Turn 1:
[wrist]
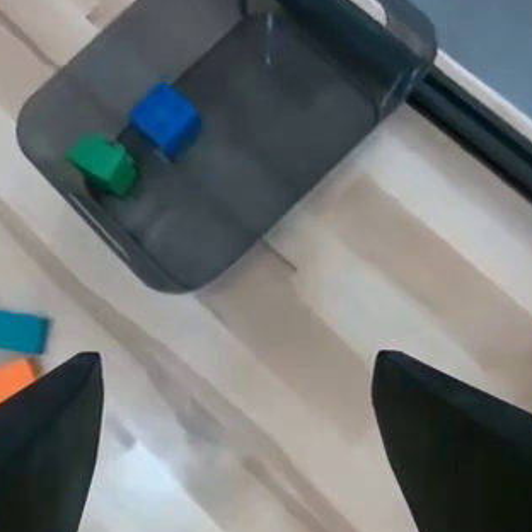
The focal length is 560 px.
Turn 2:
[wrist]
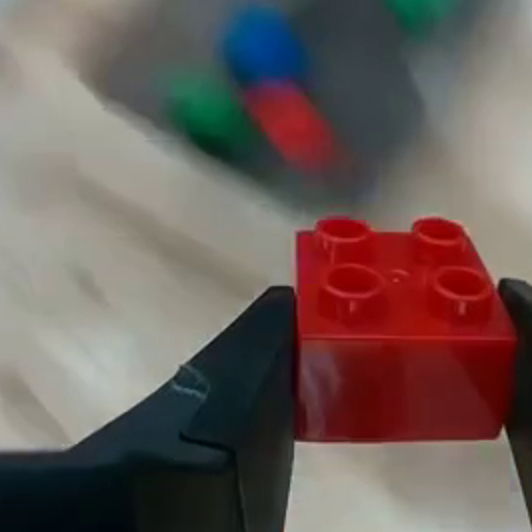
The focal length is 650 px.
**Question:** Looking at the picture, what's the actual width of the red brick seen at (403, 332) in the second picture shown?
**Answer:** 0.030 metres.

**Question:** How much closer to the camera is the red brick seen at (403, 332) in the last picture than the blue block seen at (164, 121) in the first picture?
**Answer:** 0.256 metres.

